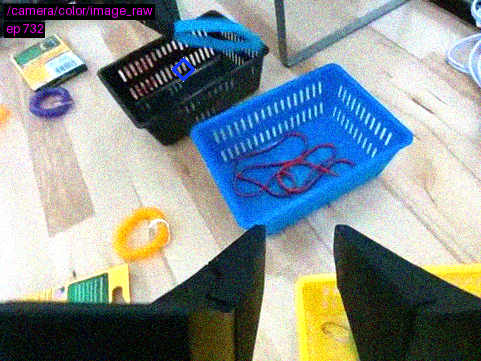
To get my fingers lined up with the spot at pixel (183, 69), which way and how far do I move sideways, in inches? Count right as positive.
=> -4.6
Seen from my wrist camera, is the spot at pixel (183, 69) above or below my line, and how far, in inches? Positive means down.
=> -1.8
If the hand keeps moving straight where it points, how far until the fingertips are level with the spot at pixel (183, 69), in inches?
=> 12.9
